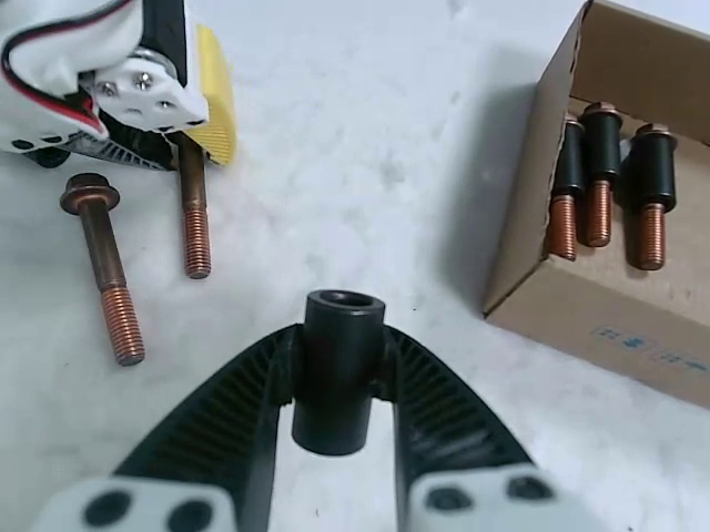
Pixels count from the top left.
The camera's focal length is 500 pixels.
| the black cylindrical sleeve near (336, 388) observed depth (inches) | 4.7 |
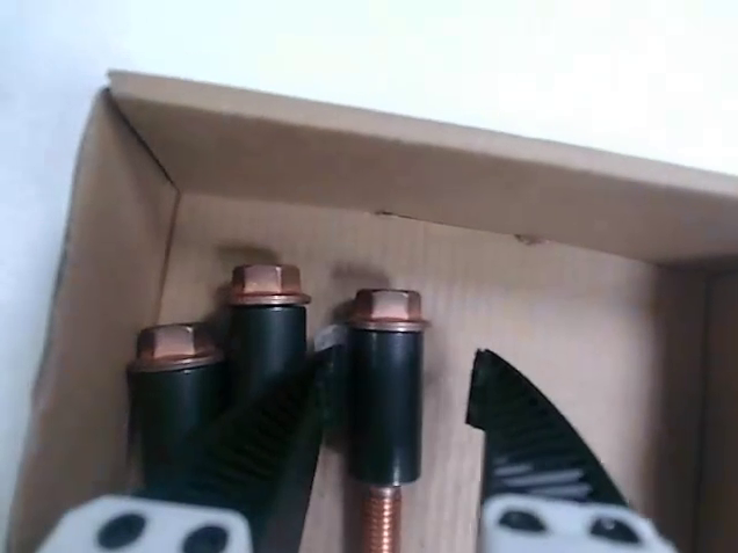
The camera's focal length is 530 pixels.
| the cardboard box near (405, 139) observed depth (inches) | 3.7 |
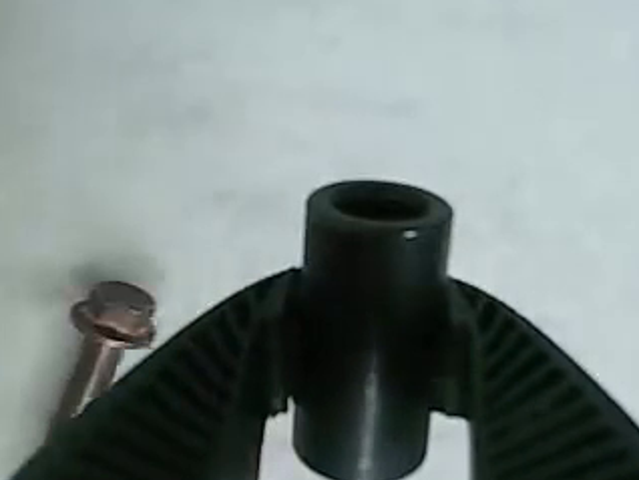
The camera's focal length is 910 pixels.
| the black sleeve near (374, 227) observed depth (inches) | 4.6 |
